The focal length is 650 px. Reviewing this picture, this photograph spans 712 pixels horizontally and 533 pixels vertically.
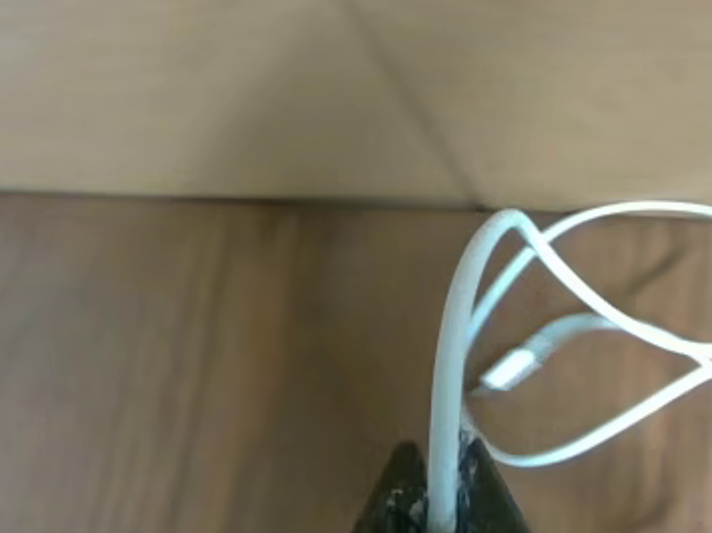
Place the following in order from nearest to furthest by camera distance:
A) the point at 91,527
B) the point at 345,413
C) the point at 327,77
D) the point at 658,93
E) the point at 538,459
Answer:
1. the point at 658,93
2. the point at 327,77
3. the point at 538,459
4. the point at 345,413
5. the point at 91,527

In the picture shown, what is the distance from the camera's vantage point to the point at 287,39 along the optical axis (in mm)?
184

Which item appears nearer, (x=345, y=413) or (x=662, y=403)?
(x=662, y=403)

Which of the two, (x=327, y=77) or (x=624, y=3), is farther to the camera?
(x=327, y=77)

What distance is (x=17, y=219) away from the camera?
1.302 ft

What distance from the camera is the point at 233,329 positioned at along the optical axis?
302mm

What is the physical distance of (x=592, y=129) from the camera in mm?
190

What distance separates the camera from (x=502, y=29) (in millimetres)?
157

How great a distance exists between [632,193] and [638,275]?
0.031 meters

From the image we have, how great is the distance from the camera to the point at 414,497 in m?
0.074

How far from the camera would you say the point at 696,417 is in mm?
204

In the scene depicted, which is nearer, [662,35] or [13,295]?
[662,35]

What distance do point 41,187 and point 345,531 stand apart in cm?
26.6

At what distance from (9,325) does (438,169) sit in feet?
0.851

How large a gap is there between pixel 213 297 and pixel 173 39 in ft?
0.465

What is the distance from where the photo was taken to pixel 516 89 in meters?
0.180

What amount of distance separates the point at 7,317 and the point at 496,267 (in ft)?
0.890

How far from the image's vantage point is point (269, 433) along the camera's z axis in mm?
274

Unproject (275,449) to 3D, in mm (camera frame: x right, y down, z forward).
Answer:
(-32, 75, 270)

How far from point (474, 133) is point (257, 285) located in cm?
13.7

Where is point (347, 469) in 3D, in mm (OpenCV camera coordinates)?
(-2, 79, 253)

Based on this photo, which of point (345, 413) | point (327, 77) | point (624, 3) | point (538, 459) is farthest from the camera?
point (345, 413)

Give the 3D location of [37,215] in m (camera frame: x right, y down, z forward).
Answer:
(-0.181, -0.029, 0.391)
